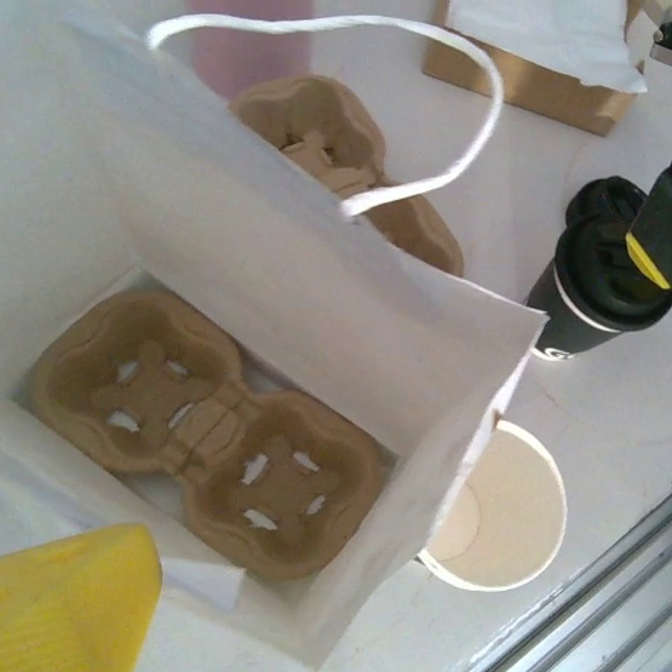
Hit the coffee located at (592,300) from its right side, as seen in the image: would it move toward the picture's middle?

Yes.

Sorting by position in the frame with the highest in the image listed first, which of the coffee located at (592,300) or the brown cup carrier located at (209,435) comes first?

The coffee.

If a robot asked for the leftmost of the brown cup carrier located at (209,435) and the coffee located at (592,300) picked the brown cup carrier located at (209,435), did it make a mistake?

No.

If you spun the picture half a turn, which of the brown cup carrier located at (209,435) or the coffee located at (592,300) would sit higher in the frame?

The brown cup carrier.

If the brown cup carrier located at (209,435) were slid right in the camera's view with the gripper held still, would the two get closer?

Yes.

